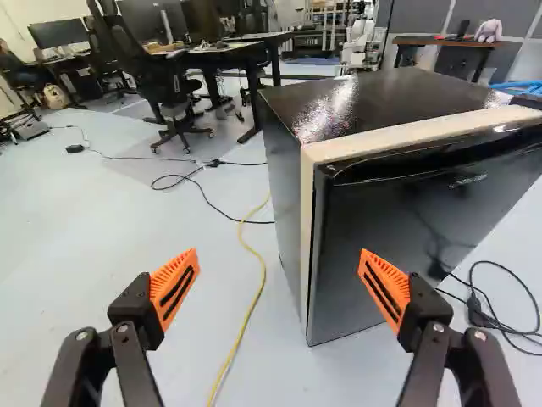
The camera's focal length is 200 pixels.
Prompt: The point at column 362, row 17 vs the point at column 59, row 117, which is nearer the lens? Reply in plain English.
Response: Comparing the point at column 362, row 17 with the point at column 59, row 117, the nearer to the camera is the point at column 362, row 17.

Prompt: i need the depth for the point at column 262, row 178
Report lengths in cm. Reply in plain English.
Response: The estimated depth of the point at column 262, row 178 from the camera is 161 cm.

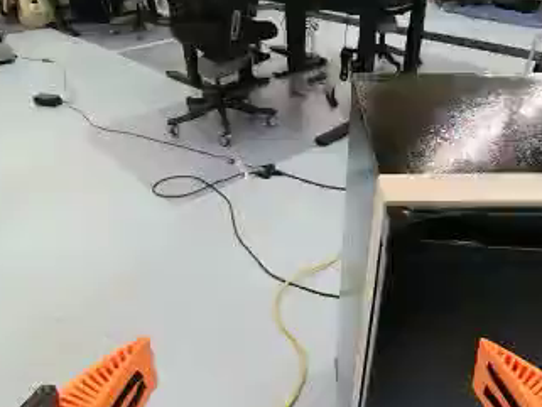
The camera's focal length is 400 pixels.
Prompt: The point at column 225, row 16 vs the point at column 453, row 343, which is nearer the lens? Reply in plain English.
Response: Comparing the point at column 225, row 16 with the point at column 453, row 343, the nearer to the camera is the point at column 453, row 343.

Prompt: i need the depth for the black fridge near column 517, row 129
Report lengths in cm. Reply in plain English.
Response: The estimated depth of the black fridge near column 517, row 129 from the camera is 47 cm.

